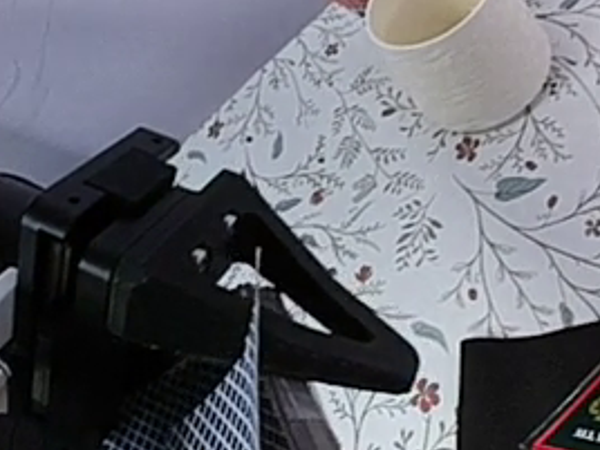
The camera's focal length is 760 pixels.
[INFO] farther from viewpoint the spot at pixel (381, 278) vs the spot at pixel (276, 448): The spot at pixel (381, 278).
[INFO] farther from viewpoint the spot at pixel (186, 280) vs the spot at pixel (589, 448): The spot at pixel (589, 448).
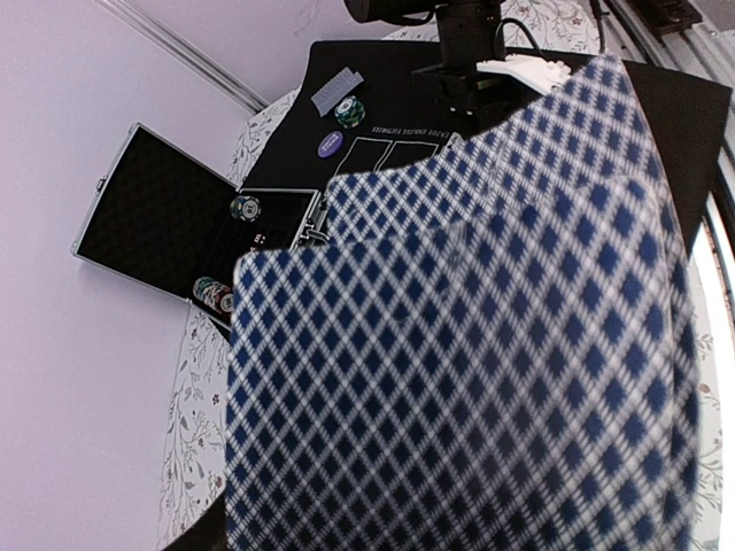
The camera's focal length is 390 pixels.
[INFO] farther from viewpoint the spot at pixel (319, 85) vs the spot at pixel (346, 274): The spot at pixel (319, 85).
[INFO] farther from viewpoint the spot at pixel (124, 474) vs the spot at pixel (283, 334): The spot at pixel (124, 474).
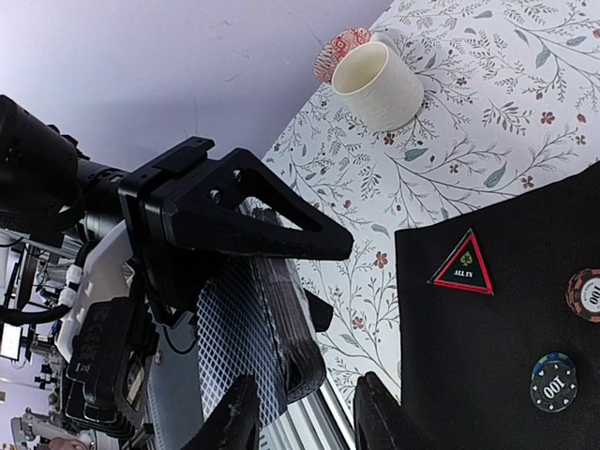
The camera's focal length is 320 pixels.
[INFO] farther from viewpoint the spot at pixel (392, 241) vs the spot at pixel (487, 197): The spot at pixel (392, 241).
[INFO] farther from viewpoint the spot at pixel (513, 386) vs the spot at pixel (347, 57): The spot at pixel (347, 57).
